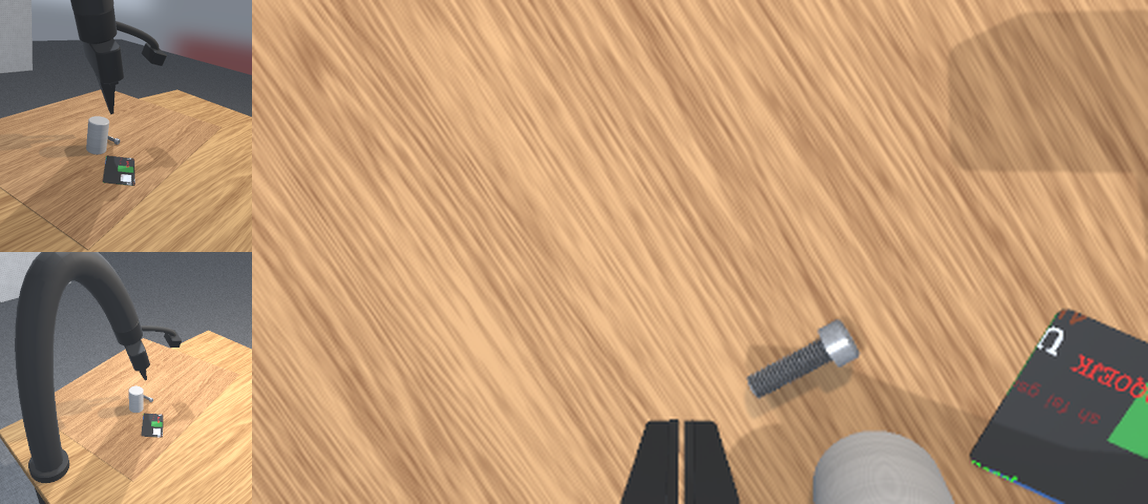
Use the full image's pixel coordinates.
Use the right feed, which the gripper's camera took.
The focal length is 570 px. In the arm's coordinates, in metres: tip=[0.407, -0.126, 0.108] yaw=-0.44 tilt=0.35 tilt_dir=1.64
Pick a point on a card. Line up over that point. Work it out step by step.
Card: at (1127, 442)
Where the gripper would land: (713, 343)
Gap right in the picture ≈ 0.120 m
Gap up in the picture ≈ -0.021 m
Picture right, in the arm's axes = (cos(yaw), sin(yaw)) = (cos(-0.44), sin(-0.44)) = (0.905, -0.426)
Picture up, in the arm's axes = (-sin(yaw), cos(yaw)) = (0.426, 0.905)
Move = gap right * picture right + gap up * picture up = 0.120 * (0.905, -0.426) + (-0.021) * (0.426, 0.905) = (0.100, -0.070) m
Goal = tip + move = (0.407, -0.126) + (0.100, -0.070) = (0.507, -0.196) m
Distance to move = sqrt(0.100^2 + (-0.070)^2) = 0.122 m
Already lined up (within 0.02 m)? 0.122 >= 0.02, so no
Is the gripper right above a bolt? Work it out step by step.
Bolt: at (807, 359)
Where the gripper would land: (713, 343)
Gap right in the picture ≈ 0.029 m
Gap up in the picture ≈ 0.000 m
Picture right, in the arm's axes = (cos(yaw), sin(yaw)) = (cos(-0.44), sin(-0.44)) = (0.905, -0.426)
Picture up, in the arm's axes = (-sin(yaw), cos(yaw)) = (0.426, 0.905)
Move = gap right * picture right + gap up * picture up = 0.029 * (0.905, -0.426) + 0.000 * (0.426, 0.905) = (0.026, -0.012) m
Goal = tip + move = (0.407, -0.126) + (0.026, -0.012) = (0.433, -0.138) m
Distance to move = sqrt(0.026^2 + (-0.012)^2) = 0.029 m
Lined up (within 0.02 m)? 0.029 >= 0.02, so no
